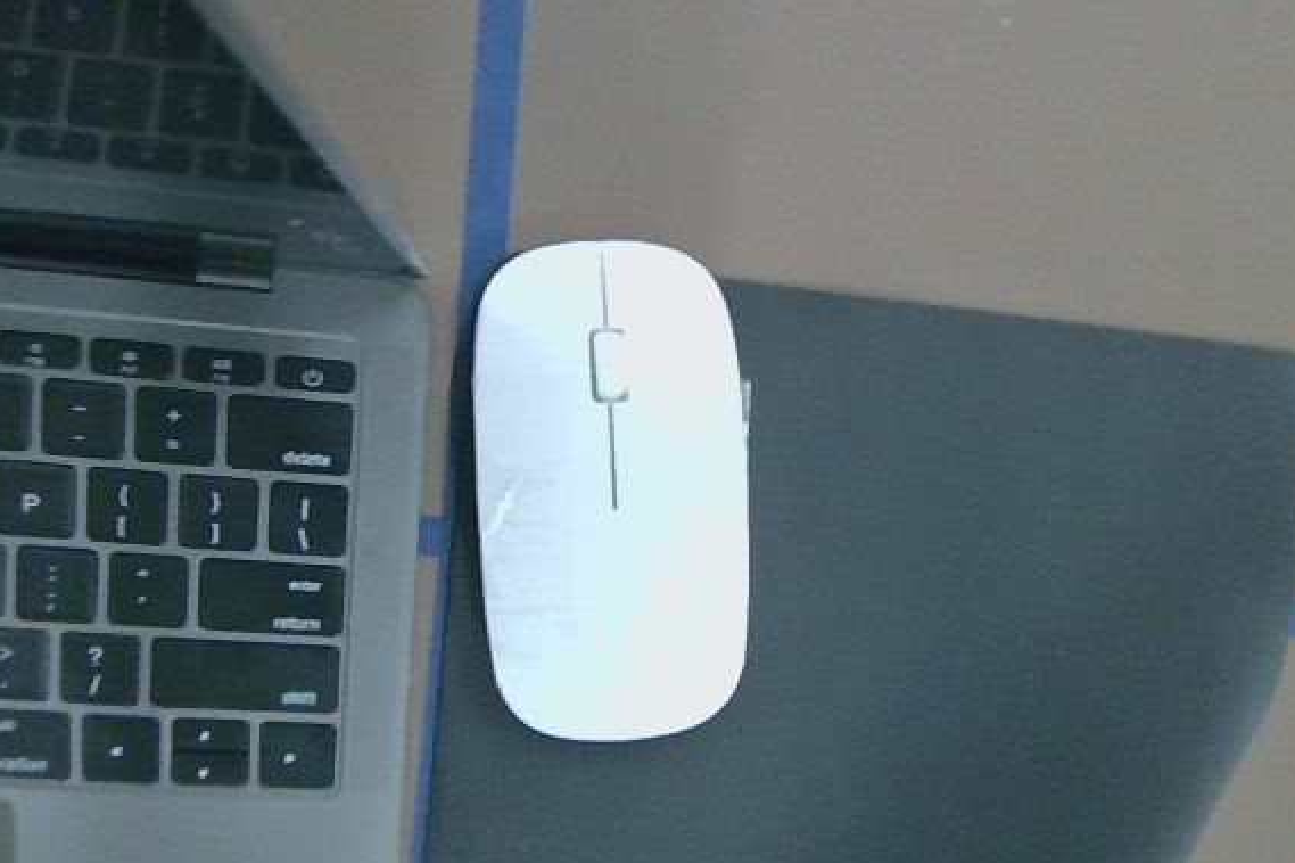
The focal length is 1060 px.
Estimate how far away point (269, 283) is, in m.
0.227
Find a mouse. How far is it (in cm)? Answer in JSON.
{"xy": [611, 458], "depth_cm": 23.9}
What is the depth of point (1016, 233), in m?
0.244
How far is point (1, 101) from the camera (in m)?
0.220
